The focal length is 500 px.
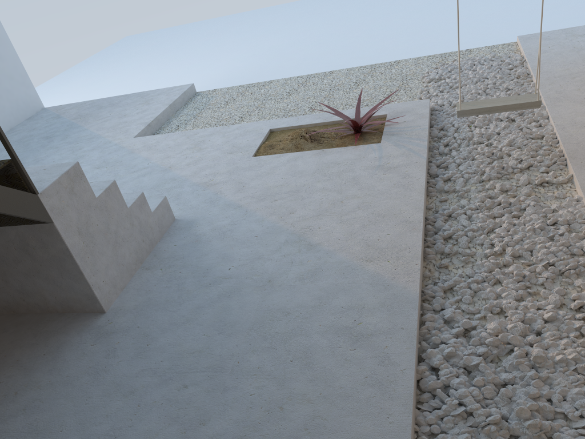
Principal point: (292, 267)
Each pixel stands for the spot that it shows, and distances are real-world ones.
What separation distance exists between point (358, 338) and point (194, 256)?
1.25 m

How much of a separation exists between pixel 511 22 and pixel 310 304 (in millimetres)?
7716

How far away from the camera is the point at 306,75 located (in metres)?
5.87

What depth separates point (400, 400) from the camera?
1.86 m

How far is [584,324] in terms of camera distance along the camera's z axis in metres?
2.07

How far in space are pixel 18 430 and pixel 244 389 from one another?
1002mm

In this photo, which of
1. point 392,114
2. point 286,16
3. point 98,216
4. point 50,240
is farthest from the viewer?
point 286,16

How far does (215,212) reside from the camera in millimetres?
3380

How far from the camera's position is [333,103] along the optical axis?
4.92 m

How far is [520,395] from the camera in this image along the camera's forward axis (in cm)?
185

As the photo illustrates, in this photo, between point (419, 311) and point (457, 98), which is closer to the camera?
point (419, 311)

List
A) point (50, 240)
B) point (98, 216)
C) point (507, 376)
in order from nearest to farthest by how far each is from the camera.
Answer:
point (507, 376), point (50, 240), point (98, 216)

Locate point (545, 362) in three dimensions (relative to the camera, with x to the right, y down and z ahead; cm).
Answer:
(97, 37, 193)

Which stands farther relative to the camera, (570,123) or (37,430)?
(570,123)

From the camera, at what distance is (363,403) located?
189cm

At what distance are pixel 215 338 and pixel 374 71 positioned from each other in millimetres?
4136

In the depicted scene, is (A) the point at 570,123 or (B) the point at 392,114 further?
(B) the point at 392,114

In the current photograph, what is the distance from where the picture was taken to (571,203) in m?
2.76

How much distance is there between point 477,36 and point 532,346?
719 cm

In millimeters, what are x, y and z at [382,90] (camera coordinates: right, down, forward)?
(877, -1726, 4917)

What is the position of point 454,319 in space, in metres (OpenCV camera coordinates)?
(0.72, 0.23, 2.23)

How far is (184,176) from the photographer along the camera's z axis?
3.99m

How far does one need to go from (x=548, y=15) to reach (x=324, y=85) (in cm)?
482
